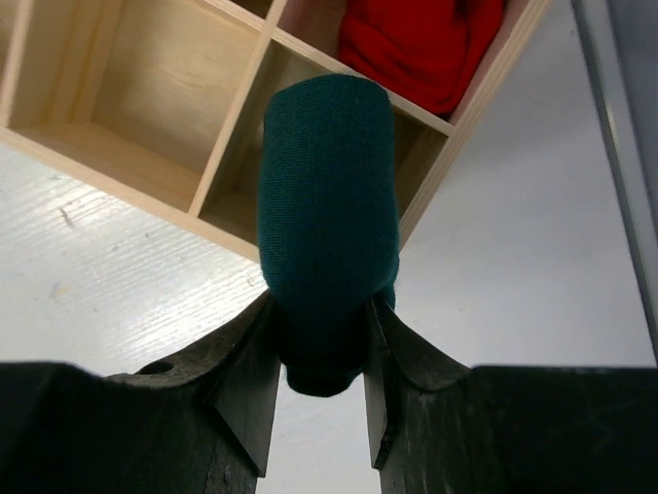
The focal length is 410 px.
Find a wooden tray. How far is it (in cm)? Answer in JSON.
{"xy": [138, 97], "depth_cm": 18.9}
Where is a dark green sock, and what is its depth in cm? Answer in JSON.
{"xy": [327, 213], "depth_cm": 11.9}
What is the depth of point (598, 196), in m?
0.208
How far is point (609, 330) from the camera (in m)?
0.236
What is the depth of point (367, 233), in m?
0.123
